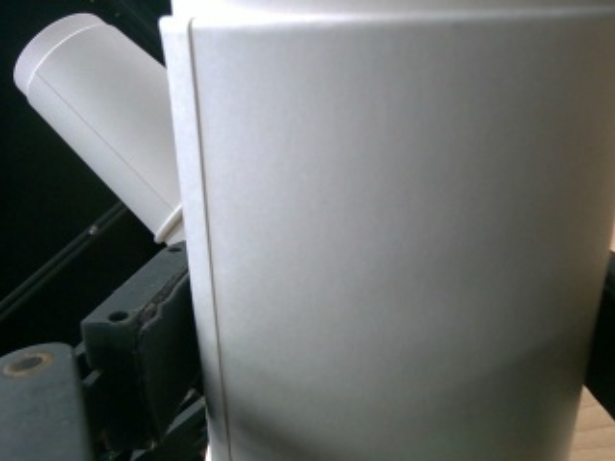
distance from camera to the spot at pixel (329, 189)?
5.3 cm.
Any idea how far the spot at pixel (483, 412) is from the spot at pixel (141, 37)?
182.0 cm.
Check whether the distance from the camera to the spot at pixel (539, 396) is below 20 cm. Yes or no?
Yes.
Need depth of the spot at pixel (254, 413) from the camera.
6.9 cm.
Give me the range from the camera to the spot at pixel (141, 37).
159.7 cm.
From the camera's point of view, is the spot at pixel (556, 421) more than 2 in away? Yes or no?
Yes.
